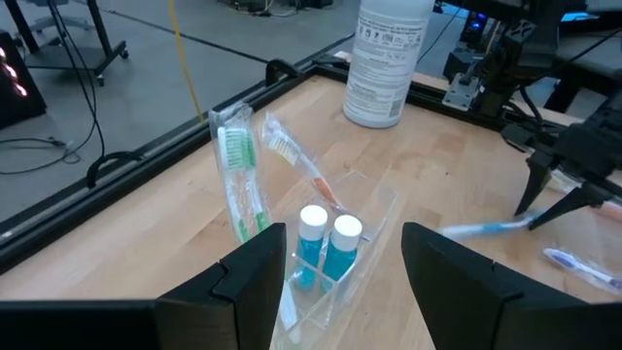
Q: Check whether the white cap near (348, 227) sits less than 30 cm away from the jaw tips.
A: yes
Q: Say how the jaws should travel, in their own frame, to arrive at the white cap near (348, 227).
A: 1.6 cm to the right / 6.2 cm down / 11.8 cm forward
